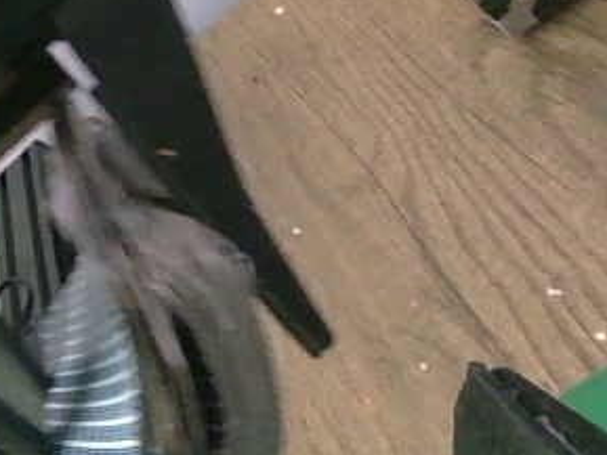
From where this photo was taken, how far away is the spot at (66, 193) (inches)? 5.1 in.
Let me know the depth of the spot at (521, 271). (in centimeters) 36.8 cm.
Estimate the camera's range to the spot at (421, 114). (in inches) 17.4 in.
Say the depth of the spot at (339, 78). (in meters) 0.494 m.
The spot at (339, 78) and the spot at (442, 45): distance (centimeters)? 6.6 cm.
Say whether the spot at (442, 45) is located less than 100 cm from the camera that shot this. Yes.
